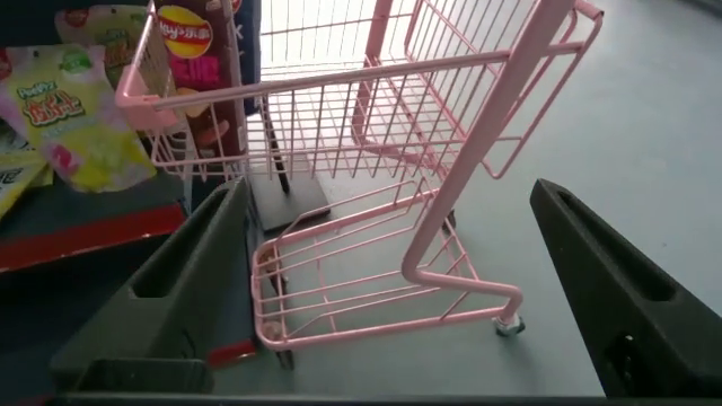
The distance from the camera to the maroon can @ 203,84 is 37.2 cm.
Comparing point 109,109 with point 311,268, the object at greater depth is point 311,268.
The distance from the camera to point 490,106 comes out to 39.0 cm.
Between point 177,284 and point 370,293, the one that lies farther from the camera is point 370,293.
The picture puts point 653,146 at a depth of 144.3 cm.
The range from the camera to point 366,386 is 87.6 cm.
The maroon can @ 203,84 and point 366,386 sit about 76.7 cm from each other.
The straight-line distance between point 177,284 and point 109,109 is 53.6 cm.
